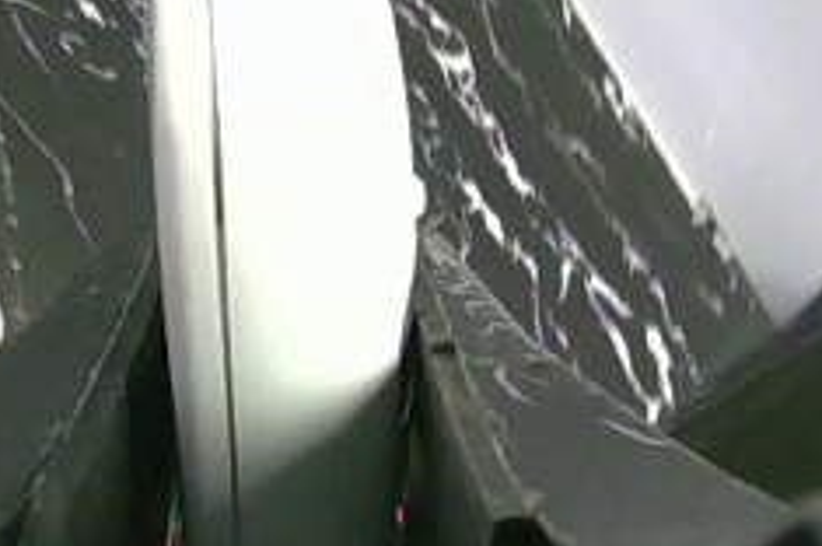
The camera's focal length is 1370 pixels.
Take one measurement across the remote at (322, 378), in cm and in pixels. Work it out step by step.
Real size ≈ 1.9 cm
Opposite edges: (169, 386), (407, 374)
Size in pixels = √((407 − 169)² + (386 − 374)²) = 238 px
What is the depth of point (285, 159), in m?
0.096
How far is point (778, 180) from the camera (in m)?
0.738
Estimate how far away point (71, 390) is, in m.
0.095
